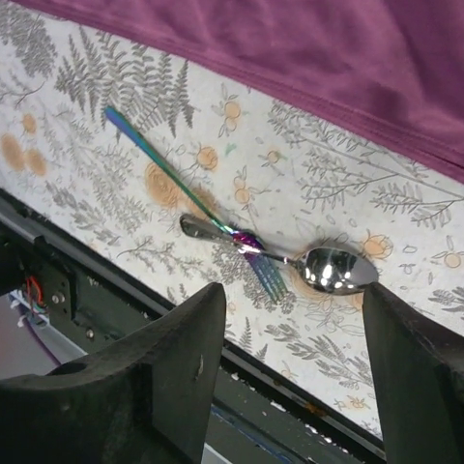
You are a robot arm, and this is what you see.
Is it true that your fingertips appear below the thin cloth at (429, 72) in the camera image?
Yes.
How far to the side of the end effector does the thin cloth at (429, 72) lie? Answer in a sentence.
For the fingers to line up with the thin cloth at (429, 72), the hand should shift 2.8 inches right.
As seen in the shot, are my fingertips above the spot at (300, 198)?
No.
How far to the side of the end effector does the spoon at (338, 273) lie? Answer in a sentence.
For the fingers to line up with the spoon at (338, 273), the hand should shift 1.2 inches right.
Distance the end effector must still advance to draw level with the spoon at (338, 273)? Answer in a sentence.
The spoon at (338, 273) lies ahead of the gripper tips, along the gripper axis, by 3.2 inches.
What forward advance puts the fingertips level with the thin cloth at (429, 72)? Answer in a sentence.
The forward distance from the fingertips along the approach axis to the thin cloth at (429, 72) is 4.8 inches.
